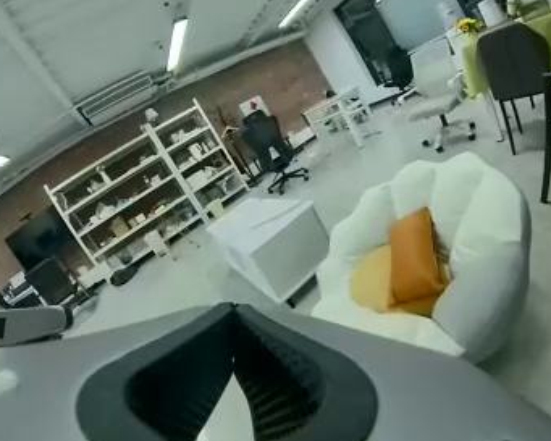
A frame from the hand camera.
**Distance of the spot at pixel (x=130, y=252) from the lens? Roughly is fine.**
3.6 metres

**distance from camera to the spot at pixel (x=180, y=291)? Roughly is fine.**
2.3 metres

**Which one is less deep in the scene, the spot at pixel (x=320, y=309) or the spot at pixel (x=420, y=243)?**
the spot at pixel (x=420, y=243)

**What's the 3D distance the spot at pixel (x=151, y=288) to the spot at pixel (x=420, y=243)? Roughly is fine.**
2.8 metres

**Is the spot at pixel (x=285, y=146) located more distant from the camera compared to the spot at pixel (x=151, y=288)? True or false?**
true

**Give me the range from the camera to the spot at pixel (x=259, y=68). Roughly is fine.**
4.6 metres

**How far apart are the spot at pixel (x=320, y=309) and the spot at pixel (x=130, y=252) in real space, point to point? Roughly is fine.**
3.7 metres

